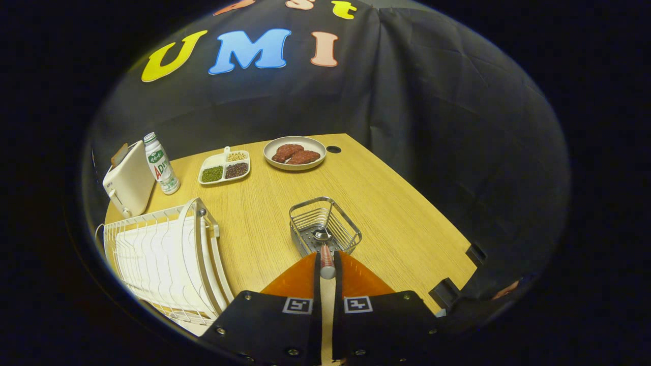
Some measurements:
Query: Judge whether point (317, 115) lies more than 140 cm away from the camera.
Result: Nope
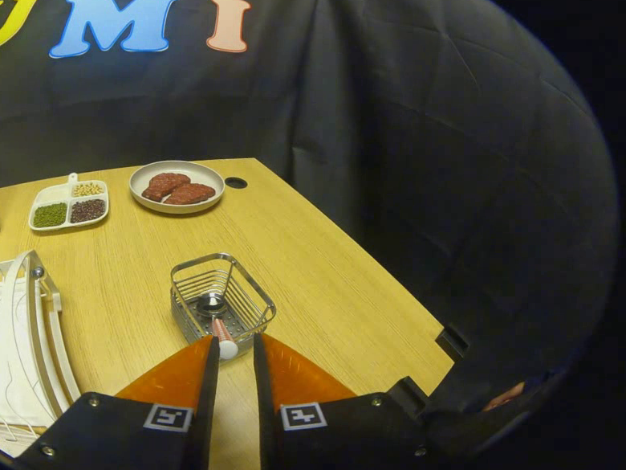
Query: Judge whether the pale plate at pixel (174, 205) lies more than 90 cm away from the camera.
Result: Nope
